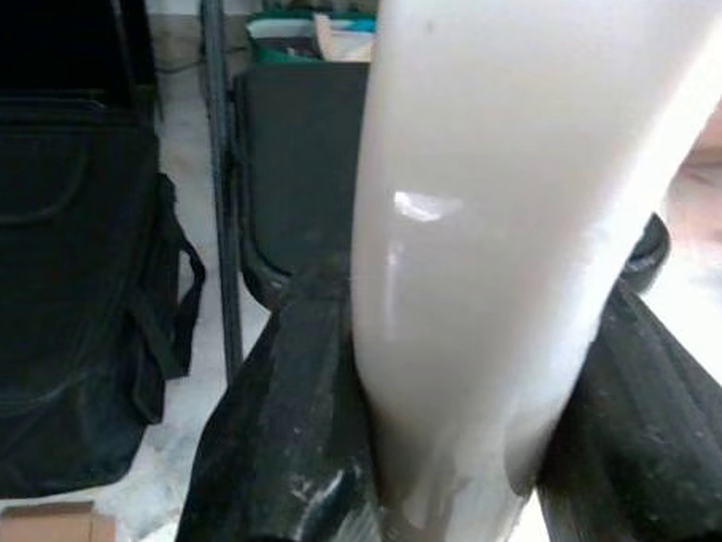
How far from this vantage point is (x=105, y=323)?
25.92 inches

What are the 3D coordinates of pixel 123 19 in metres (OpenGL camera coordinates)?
(-0.343, 0.364, -0.937)

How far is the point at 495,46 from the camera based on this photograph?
6.1 centimetres

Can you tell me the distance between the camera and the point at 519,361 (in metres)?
0.055

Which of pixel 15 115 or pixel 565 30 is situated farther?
pixel 15 115

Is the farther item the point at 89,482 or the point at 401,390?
the point at 89,482

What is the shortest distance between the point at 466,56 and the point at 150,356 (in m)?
0.765

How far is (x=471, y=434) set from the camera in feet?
0.199

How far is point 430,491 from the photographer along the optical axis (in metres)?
0.066

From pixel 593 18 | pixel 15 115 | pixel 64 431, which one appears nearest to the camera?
pixel 593 18

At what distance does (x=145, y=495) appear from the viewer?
77.5cm

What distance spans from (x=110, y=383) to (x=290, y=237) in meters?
0.301

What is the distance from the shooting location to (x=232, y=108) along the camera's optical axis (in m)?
0.637

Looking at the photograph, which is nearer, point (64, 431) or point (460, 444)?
point (460, 444)

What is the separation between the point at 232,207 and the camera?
2.022 feet

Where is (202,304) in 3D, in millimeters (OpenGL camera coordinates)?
(-242, -51, -995)

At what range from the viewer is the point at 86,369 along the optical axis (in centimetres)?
61.9

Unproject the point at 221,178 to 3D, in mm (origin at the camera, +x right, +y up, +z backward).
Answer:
(-132, 89, -620)

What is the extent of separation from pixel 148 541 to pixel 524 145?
2.603 ft

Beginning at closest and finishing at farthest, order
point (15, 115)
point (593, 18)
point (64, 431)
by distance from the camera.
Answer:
point (593, 18), point (64, 431), point (15, 115)

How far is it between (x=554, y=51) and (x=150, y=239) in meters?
0.772

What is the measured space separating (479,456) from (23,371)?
63.5 cm

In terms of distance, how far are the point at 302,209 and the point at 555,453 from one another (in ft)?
1.596
